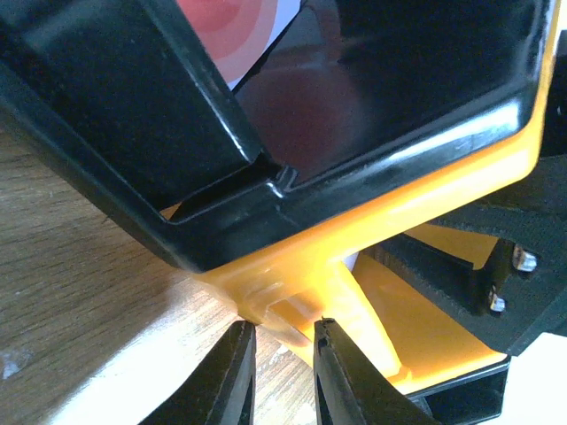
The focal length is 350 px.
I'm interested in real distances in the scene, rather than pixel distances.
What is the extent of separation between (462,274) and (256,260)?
7.9cm

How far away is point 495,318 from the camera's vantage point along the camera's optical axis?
0.10 meters

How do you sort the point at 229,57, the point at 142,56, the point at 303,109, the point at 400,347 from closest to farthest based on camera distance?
the point at 142,56
the point at 303,109
the point at 229,57
the point at 400,347

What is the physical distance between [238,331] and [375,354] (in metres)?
0.05

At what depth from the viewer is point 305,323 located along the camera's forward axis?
85 mm

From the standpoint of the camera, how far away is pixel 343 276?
74mm

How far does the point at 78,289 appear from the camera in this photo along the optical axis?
0.08m

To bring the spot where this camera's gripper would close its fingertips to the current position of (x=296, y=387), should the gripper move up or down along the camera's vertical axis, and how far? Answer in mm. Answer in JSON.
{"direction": "down", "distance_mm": 47}

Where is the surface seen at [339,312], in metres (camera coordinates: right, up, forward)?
(0.014, -0.024, 0.087)

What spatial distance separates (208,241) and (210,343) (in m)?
0.07

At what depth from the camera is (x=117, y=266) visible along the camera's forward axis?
0.09 m

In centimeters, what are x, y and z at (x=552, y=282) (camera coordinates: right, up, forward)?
(6.0, -1.5, 7.6)

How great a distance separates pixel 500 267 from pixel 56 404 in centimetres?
11.2

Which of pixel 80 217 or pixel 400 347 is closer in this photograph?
pixel 80 217

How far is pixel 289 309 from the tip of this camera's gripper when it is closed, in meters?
0.02

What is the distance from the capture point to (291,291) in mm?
71

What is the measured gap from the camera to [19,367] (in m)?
0.07

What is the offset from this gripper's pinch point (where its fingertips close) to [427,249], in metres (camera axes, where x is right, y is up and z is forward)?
(0.046, 0.023, 0.017)

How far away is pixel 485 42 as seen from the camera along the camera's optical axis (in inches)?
2.09

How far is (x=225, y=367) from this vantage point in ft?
0.22

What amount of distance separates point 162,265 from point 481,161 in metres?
0.08

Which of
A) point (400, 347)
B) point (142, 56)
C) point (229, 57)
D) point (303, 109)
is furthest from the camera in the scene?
point (400, 347)

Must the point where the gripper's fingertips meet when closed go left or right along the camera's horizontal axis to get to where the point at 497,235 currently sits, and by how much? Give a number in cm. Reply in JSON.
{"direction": "right", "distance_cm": 4.7}

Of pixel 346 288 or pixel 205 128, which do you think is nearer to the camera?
pixel 205 128

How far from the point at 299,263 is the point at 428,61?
0.04 meters

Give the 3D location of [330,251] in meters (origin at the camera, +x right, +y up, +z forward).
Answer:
(0.009, -0.006, 0.063)

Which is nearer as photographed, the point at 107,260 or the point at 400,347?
the point at 107,260
